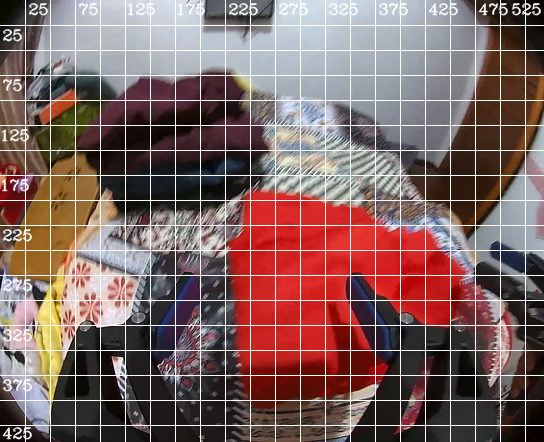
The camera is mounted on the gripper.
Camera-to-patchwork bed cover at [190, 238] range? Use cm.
Roughly 27.5 centimetres.

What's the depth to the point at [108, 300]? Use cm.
Roughly 18.4 centimetres.

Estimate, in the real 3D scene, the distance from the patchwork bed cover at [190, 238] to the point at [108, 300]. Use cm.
Roughly 14.6 centimetres.

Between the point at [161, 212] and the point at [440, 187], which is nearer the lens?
The point at [161, 212].

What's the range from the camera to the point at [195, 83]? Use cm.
Roughly 25.2 centimetres.

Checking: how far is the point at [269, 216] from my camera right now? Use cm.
Roughly 26.9 centimetres.

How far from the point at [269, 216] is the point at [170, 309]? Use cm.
Roughly 20.3 centimetres.

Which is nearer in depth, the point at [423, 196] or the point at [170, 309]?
The point at [170, 309].

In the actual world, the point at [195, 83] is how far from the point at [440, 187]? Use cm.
Roughly 213.7 centimetres.

